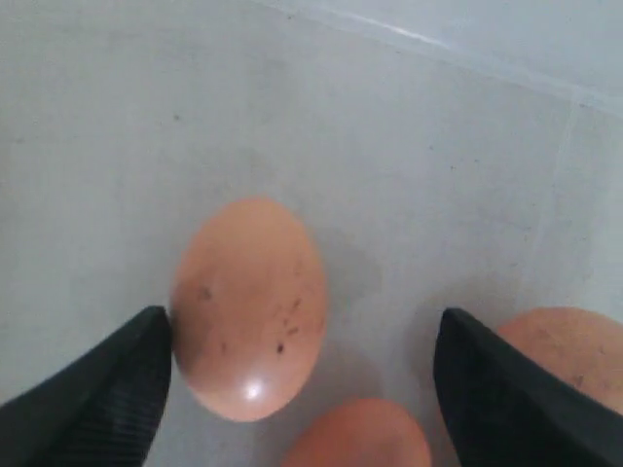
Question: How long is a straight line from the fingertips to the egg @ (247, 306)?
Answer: ~1.7 cm.

